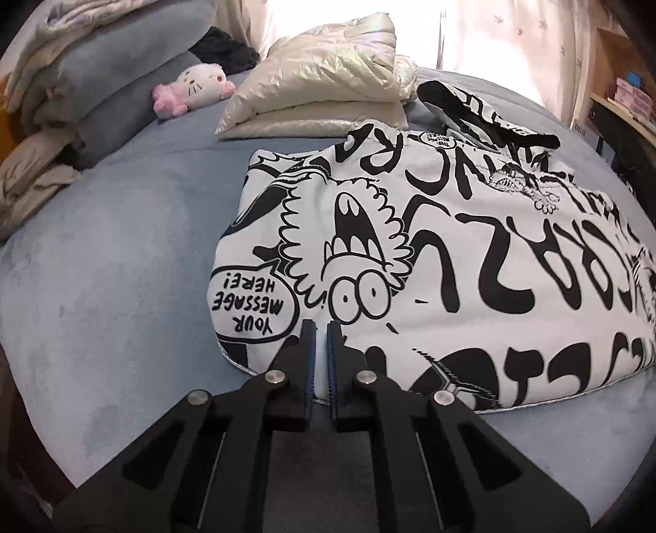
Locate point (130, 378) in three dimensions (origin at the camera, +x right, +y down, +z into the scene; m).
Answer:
(-0.150, 0.091, 0.137)

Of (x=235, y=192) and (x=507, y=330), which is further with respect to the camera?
(x=235, y=192)

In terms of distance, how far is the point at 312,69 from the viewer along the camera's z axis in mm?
281

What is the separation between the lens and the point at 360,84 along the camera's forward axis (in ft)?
0.952

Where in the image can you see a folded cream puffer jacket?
[320,91]

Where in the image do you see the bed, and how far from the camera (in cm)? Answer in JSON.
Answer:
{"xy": [123, 267], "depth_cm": 21.4}

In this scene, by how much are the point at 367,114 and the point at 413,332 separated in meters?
0.327

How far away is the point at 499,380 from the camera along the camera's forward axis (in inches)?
4.81

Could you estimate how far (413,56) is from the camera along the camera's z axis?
3.598 ft

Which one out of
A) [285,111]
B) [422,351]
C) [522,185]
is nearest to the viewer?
[422,351]

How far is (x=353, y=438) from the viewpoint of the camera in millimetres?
112

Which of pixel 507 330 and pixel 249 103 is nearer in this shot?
pixel 507 330

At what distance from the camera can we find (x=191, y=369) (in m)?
0.147

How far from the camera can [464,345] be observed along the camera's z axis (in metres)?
0.142

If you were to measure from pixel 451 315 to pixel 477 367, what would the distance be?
42 mm

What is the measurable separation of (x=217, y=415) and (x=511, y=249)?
9.72 inches

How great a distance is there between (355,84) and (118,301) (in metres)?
0.394

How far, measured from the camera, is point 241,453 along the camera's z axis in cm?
5.0

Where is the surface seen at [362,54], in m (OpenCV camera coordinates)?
(0.057, -0.312, 0.281)
